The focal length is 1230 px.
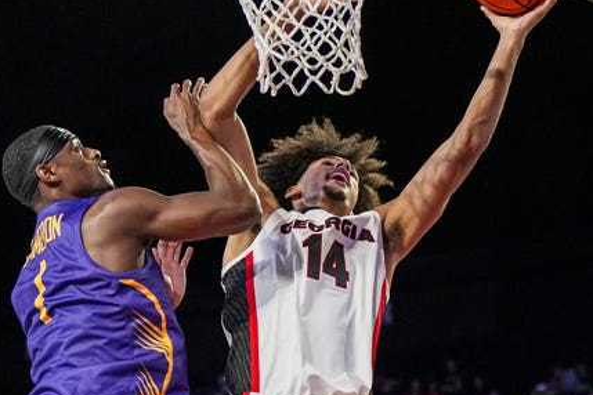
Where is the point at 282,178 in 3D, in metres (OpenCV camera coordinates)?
(-0.05, -0.07, 4.63)

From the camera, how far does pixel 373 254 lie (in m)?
4.21

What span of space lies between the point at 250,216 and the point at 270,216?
739 millimetres

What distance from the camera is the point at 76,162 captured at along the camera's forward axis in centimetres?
368

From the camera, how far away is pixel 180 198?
348 centimetres

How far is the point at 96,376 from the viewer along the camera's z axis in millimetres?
3298

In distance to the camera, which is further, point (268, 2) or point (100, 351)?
point (268, 2)

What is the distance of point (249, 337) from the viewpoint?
13.2 ft

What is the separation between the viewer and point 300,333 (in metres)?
3.94

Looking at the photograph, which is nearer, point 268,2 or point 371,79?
point 268,2

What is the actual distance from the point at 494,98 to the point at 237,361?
51.9 inches

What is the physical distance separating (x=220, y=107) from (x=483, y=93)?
0.98m

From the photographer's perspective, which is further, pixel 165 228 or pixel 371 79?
pixel 371 79

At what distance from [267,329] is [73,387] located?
34.2 inches

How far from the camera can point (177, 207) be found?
3437mm

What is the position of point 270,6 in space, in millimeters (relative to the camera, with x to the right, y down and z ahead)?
(-91, -666, 4267)

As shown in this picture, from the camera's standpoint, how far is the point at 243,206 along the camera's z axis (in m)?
3.48

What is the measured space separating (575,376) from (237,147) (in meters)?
11.2

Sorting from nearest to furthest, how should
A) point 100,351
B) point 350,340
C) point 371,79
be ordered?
point 100,351 → point 350,340 → point 371,79

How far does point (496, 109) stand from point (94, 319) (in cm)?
176

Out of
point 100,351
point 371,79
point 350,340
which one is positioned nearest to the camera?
point 100,351

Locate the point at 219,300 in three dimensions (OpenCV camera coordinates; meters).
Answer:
(-1.24, 1.66, 19.74)

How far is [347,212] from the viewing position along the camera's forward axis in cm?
436
